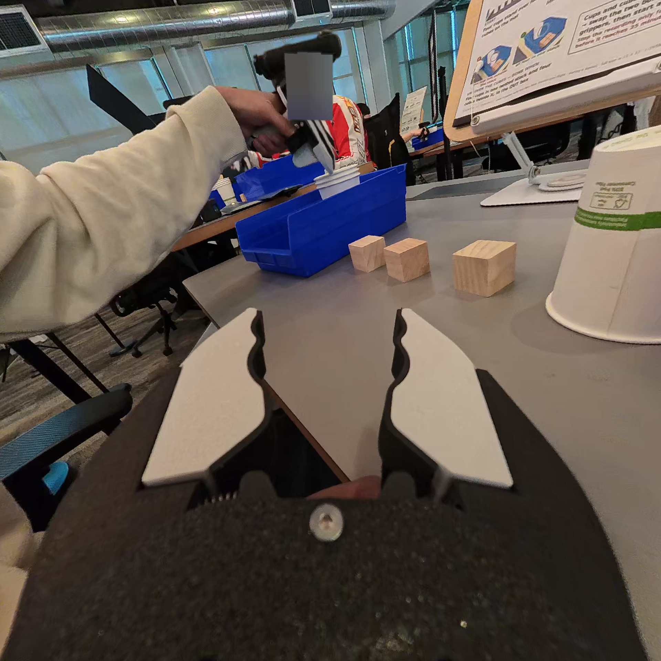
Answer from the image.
What's the depth to point x=80, y=350? A rough figure will do.
10 feet.
Give me the range from the camera to point x=623, y=127. A rough figure will do.
6 feet.
which of point x=275, y=346 and point x=16, y=70 does the camera see from farther away
Point x=16, y=70.
How far back from the lens is point x=355, y=321? A rough figure will do.
1 foot.
Distance from camera: which is greater, point x=478, y=211 or point x=95, y=346?
Point x=95, y=346.
